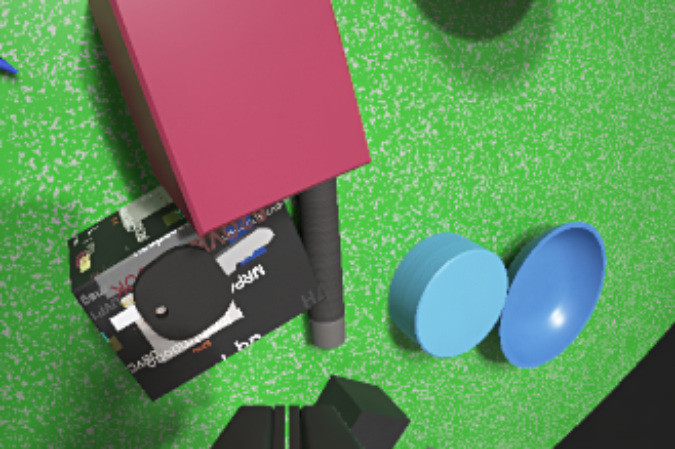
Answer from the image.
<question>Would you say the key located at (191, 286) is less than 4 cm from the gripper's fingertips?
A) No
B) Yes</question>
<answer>A</answer>
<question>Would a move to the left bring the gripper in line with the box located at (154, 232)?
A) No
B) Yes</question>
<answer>B</answer>
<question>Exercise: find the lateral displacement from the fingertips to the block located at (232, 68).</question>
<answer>Left: 1.2 cm</answer>
